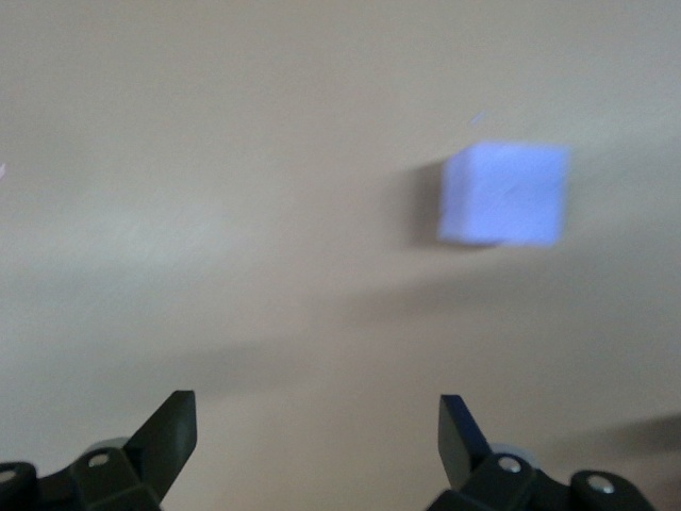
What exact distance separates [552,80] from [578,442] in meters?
0.285

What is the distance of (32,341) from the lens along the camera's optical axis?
12.81 inches

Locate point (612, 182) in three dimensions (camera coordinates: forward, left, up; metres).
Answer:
(0.311, -0.204, 0.059)

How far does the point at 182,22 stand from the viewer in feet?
0.987

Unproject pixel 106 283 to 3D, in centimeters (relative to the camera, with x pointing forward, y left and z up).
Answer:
(32.0, 18.5, -1.8)

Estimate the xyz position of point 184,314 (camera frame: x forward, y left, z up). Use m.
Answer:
(0.323, 0.125, -0.043)

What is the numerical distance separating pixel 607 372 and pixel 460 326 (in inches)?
4.91

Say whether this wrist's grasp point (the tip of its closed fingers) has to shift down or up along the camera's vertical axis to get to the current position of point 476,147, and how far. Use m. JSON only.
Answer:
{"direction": "up", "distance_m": 0.131}

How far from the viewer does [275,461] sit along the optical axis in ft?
1.096

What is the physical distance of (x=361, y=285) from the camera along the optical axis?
32.0 cm

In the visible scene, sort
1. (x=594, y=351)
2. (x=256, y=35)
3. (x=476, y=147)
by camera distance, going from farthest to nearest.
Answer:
(x=594, y=351), (x=256, y=35), (x=476, y=147)

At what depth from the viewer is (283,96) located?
30.6 cm

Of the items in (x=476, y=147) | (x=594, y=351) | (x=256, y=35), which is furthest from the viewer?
(x=594, y=351)

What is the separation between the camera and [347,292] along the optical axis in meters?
0.320

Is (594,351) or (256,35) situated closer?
(256,35)

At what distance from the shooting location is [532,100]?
0.306 m

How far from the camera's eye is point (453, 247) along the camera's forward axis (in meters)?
0.317

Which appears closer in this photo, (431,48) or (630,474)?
(431,48)

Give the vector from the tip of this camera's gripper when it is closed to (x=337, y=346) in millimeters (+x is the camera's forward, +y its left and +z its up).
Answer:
(160, -6, -6)

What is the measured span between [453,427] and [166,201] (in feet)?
0.883

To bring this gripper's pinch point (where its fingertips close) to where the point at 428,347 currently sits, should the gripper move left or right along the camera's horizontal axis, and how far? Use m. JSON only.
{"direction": "right", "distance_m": 0.077}

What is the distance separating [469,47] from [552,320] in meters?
0.218

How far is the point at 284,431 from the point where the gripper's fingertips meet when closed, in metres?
0.188

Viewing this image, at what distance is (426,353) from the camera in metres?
0.325

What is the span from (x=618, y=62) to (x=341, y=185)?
22.5 centimetres

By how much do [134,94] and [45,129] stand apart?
7.4 cm
